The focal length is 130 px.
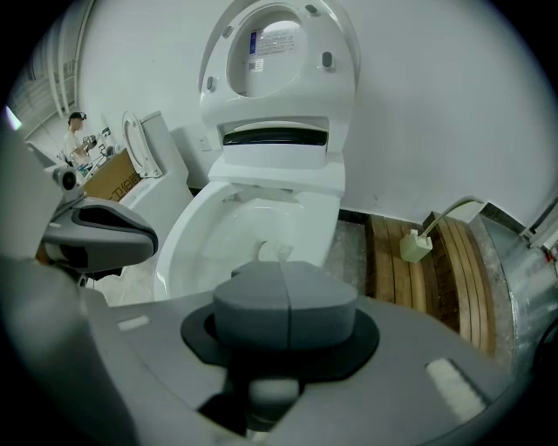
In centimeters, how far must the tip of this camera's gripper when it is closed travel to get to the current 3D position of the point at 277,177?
26.3

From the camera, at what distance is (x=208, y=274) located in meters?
0.33

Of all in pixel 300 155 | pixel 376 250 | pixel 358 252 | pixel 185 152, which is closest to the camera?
pixel 300 155

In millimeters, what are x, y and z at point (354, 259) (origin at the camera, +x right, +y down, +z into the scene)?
(352, 189, 579)

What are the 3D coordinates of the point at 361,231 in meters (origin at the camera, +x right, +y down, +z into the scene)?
(0.445, 0.061, 0.672)

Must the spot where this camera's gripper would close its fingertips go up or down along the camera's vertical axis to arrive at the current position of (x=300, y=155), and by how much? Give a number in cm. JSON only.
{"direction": "up", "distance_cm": 20.6}

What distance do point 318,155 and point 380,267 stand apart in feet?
1.60

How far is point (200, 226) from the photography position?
32.5cm

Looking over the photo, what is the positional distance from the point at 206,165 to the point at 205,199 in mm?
563

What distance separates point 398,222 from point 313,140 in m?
0.65

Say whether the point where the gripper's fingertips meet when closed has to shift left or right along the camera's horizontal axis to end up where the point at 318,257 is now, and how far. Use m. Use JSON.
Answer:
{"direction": "right", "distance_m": 0.068}

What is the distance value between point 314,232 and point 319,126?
237 mm

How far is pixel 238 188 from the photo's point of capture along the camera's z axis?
0.40 meters

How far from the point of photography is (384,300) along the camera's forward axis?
1.178 ft

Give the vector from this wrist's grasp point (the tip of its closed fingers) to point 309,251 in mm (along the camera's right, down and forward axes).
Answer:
(55, 2, 122)

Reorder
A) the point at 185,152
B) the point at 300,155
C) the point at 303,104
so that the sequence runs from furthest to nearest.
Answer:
the point at 185,152, the point at 300,155, the point at 303,104

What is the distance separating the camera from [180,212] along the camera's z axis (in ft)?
2.38

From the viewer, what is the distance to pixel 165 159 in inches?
20.84

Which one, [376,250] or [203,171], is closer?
[376,250]

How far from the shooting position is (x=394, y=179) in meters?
0.45

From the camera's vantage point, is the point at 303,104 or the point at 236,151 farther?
the point at 236,151

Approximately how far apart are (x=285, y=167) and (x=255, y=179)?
0.08 metres

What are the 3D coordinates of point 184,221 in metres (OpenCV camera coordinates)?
(-0.246, 0.003, 0.288)

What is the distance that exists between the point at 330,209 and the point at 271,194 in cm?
21.4

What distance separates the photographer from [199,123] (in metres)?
0.52

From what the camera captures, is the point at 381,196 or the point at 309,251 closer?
the point at 309,251

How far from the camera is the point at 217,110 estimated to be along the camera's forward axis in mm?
265
